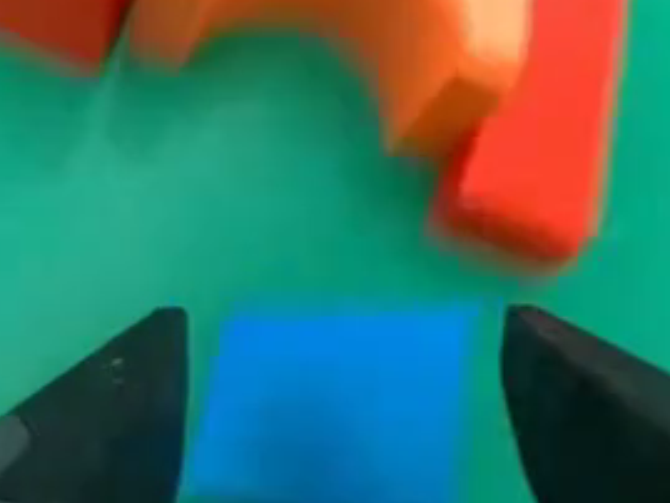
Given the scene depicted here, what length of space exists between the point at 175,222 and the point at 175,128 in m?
0.017

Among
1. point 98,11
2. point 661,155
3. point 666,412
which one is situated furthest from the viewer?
point 661,155

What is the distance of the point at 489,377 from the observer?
0.464 ft

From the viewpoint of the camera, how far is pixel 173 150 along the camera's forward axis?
134 millimetres

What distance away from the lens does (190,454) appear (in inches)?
4.57

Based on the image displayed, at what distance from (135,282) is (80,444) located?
60 millimetres

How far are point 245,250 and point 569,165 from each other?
56mm

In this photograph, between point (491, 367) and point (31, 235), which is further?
point (491, 367)

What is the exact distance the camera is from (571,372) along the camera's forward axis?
3.47 inches

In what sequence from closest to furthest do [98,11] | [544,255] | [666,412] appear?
[666,412], [98,11], [544,255]

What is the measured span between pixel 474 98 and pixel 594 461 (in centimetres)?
6.4

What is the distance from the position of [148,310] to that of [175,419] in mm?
33

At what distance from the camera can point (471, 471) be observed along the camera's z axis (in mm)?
135

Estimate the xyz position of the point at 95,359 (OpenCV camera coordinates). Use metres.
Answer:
(-0.026, 0.012, 0.086)

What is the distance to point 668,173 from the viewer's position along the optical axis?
0.170 metres

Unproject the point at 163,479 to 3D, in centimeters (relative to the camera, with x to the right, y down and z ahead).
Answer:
(-2.0, 2.6, 9.2)

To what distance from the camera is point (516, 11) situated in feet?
0.418

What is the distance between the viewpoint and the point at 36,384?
0.116 m

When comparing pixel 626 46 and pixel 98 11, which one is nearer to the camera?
pixel 98 11

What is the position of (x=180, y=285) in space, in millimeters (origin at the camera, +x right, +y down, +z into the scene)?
(-25, 5, 128)

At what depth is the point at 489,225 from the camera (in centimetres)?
13.6

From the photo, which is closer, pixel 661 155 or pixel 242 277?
pixel 242 277

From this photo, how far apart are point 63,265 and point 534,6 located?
0.306 feet
